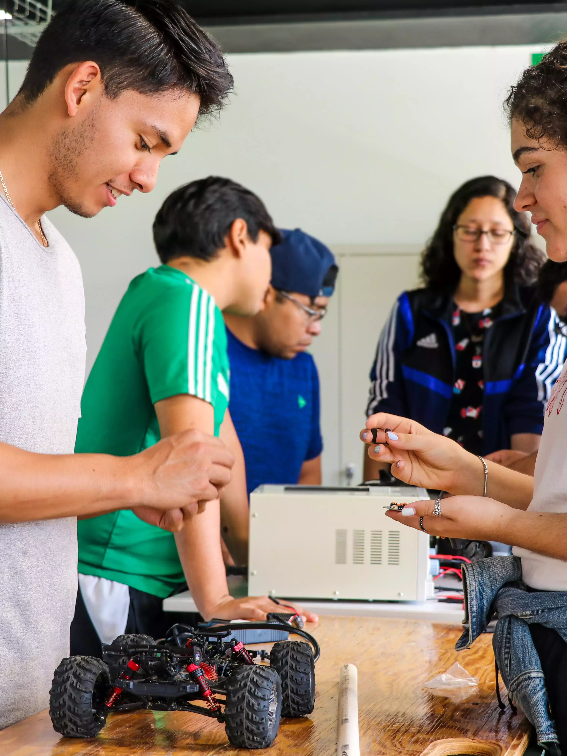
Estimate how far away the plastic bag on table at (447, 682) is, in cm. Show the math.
Edge pixels: (424, 687), (477, 679)
True size ≈ 7.2 cm
Apparent size = √((477 - 424)² + (687 - 679)²) = 54 px
Focal length ≈ 880 px
Distance from the camera = focal length · true size / apparent size = 880 · 7.2 / 54 = 117.3 cm
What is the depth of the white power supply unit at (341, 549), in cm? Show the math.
Edge pixels: (250, 541), (429, 543)
True size ≈ 37.2 cm
Apparent size = √((429 - 250)² + (543 - 541)²) = 179 px
Distance from the camera = focal length · true size / apparent size = 880 · 37.2 / 179 = 182.9 cm
